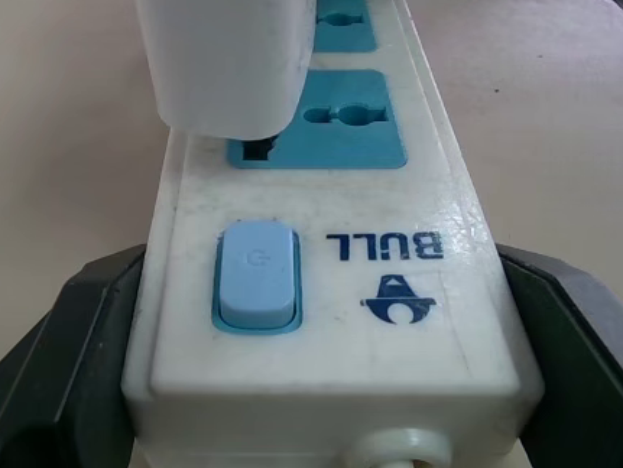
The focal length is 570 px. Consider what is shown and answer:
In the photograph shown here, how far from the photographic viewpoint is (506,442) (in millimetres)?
85

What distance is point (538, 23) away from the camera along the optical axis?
20.9cm

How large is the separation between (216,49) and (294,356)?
1.72 inches

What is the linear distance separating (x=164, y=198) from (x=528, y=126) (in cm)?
11.2

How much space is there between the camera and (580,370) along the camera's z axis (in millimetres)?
71

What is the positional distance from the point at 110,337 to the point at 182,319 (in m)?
0.011

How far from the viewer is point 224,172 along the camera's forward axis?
0.327ft

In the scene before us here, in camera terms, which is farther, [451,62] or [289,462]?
[451,62]

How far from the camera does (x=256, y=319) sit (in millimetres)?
78

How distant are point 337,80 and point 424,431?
73 mm

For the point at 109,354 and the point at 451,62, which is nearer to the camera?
the point at 109,354

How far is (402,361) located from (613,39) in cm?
17.7

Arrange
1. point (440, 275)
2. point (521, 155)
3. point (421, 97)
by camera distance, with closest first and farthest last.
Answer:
point (440, 275) → point (421, 97) → point (521, 155)

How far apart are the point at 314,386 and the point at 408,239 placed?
3.0 centimetres

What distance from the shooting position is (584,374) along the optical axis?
7.0 centimetres

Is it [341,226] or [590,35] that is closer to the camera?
[341,226]

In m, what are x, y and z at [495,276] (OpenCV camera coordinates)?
(0.027, 0.006, 0.088)

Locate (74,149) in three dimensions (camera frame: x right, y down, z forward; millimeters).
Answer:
(-61, -22, 142)

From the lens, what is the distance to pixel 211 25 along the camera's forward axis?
0.074 metres

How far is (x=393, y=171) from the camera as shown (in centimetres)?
10.3

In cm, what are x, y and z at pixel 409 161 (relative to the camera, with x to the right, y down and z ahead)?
(1.8, -1.3, 10.5)

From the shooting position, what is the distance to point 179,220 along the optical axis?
0.092 meters

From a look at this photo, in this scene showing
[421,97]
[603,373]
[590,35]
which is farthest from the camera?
[590,35]
